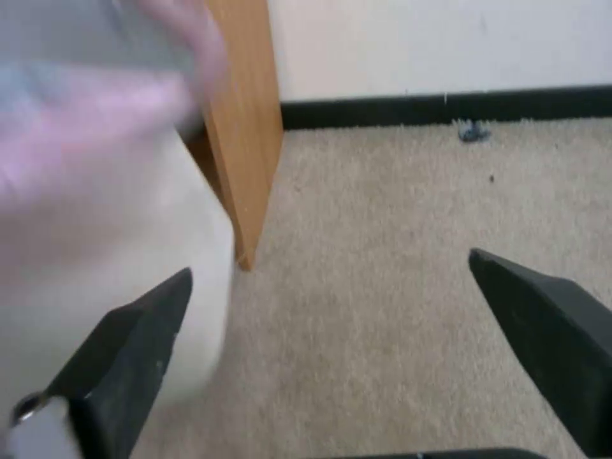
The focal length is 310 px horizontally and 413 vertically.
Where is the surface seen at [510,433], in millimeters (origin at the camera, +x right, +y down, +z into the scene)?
(221, 165, 335)

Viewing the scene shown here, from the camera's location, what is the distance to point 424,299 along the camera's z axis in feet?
1.44

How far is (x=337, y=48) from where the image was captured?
67.0 centimetres

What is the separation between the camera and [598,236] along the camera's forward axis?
0.48 metres

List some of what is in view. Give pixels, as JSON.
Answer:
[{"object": "trash can", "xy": [114, 255]}]

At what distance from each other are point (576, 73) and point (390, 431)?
27.87 inches

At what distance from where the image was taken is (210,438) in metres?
0.36

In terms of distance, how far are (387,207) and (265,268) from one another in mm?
231

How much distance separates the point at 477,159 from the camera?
2.019 ft

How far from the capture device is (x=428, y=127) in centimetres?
69.4

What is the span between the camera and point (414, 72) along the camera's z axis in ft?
2.25

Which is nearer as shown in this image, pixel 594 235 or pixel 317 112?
pixel 594 235

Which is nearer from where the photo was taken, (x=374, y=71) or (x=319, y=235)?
(x=319, y=235)

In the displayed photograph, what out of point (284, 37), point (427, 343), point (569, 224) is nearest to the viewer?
point (427, 343)

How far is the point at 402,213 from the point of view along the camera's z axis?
0.54 metres

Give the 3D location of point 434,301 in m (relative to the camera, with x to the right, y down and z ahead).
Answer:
(0.179, 0.074, 0.437)

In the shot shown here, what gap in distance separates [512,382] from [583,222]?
0.29 metres

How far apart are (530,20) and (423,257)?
0.45 meters
